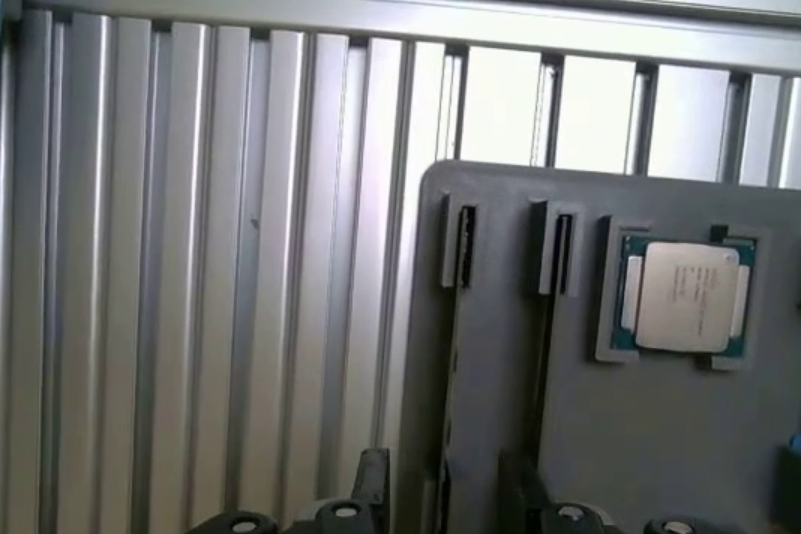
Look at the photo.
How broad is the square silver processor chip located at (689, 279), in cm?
3.8
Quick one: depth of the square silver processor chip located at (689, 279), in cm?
22.8
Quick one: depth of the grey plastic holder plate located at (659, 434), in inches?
9.7
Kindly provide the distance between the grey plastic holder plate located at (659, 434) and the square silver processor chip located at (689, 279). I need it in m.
0.067
